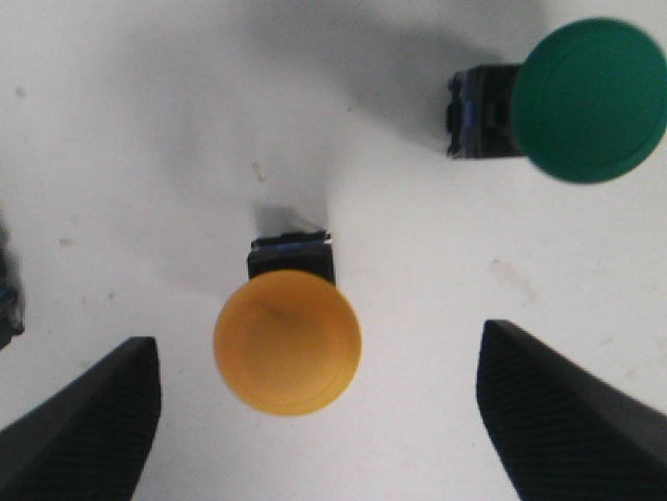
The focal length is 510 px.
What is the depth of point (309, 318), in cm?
12.9
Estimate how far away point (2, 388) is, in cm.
21.0
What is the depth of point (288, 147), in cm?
20.0
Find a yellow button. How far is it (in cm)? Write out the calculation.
Pixel: (288, 336)
Endpoints: (214, 342), (360, 342)
Size in the image = 360 - 214 = 146 px
Physical size ≈ 3.8 cm
Depth = focal length * physical size / size in the image = 510 * 3.8 / 146 = 13.3 cm
